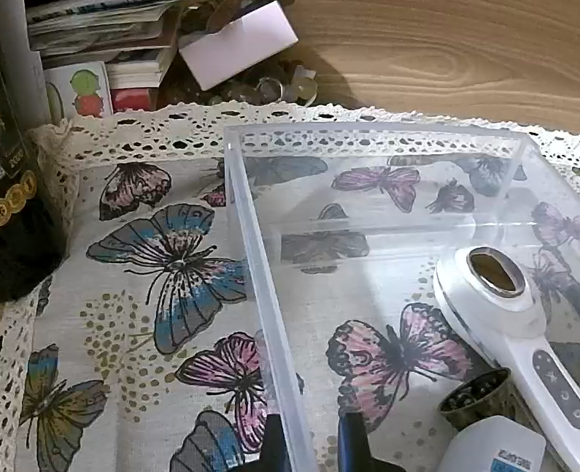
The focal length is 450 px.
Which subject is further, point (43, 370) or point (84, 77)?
point (84, 77)

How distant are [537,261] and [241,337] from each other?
16.2cm

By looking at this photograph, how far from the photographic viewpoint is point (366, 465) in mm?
86

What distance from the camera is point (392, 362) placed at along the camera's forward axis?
0.633 ft

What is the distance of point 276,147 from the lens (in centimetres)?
19.9

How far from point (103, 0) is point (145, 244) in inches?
5.75

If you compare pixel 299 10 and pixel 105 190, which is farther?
pixel 299 10

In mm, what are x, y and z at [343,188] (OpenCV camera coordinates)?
(27, -24, 224)

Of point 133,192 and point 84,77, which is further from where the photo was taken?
point 133,192

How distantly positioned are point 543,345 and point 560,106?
36.0cm

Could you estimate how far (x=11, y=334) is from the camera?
0.664ft

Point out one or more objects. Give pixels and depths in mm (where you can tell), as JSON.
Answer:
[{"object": "small dark ridged cap", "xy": [474, 399], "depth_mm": 162}, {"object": "clear plastic bin", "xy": [259, 253]}]

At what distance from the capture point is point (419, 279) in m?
0.233

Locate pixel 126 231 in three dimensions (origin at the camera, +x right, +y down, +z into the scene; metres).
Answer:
(-0.094, -0.005, 0.247)

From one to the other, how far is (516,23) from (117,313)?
0.409m

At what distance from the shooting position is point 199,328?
20.3 centimetres

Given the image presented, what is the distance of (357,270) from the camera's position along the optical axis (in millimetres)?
236

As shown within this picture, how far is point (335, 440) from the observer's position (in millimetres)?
165
